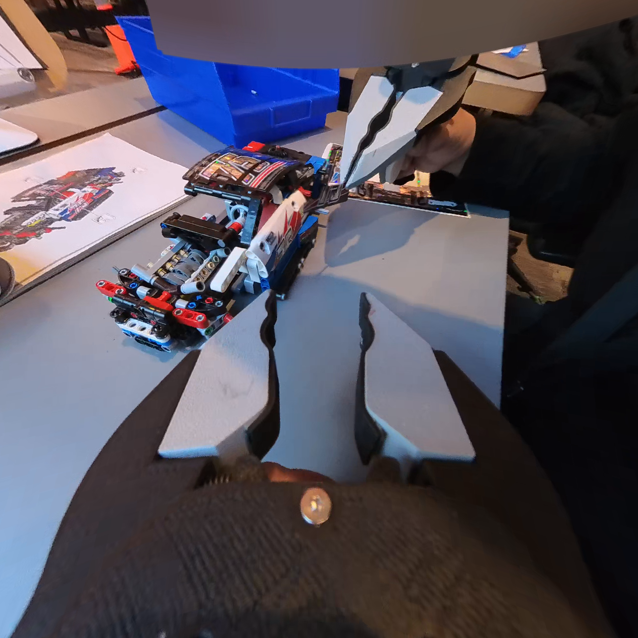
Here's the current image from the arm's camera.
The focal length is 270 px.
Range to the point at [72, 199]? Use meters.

Estimated at 0.286m.

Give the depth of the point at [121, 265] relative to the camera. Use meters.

0.239m, roughly.

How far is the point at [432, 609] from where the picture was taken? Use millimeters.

I'd estimate 39mm.

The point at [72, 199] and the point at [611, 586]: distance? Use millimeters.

They're about 553mm apart.

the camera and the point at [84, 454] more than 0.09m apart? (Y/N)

Y

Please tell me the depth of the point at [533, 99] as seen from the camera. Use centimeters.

The point at [533, 99] sits about 41.9cm away.

